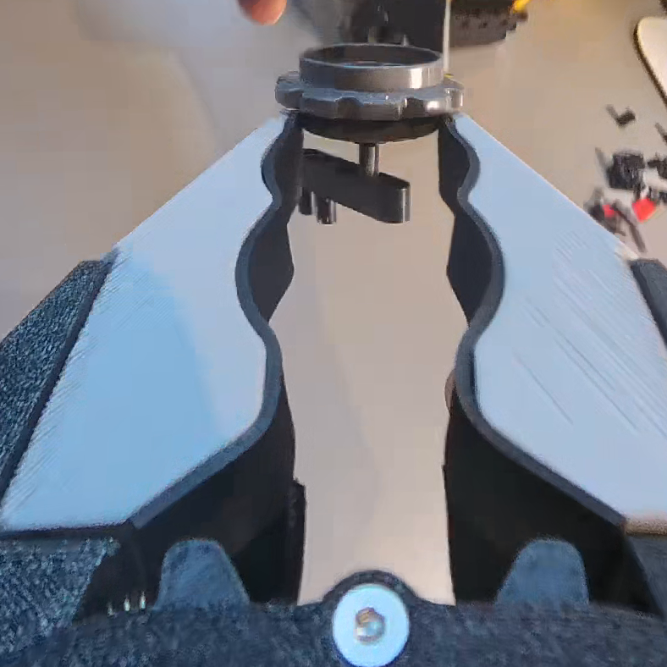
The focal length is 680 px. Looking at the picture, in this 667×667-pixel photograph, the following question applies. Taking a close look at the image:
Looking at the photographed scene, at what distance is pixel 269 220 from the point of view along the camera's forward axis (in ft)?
0.33

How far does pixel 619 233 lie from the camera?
318 mm

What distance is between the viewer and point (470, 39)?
0.29 meters

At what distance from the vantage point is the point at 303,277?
23.3cm

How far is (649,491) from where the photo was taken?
0.07m

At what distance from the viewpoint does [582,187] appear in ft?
1.05

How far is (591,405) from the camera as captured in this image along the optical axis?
7.5 cm
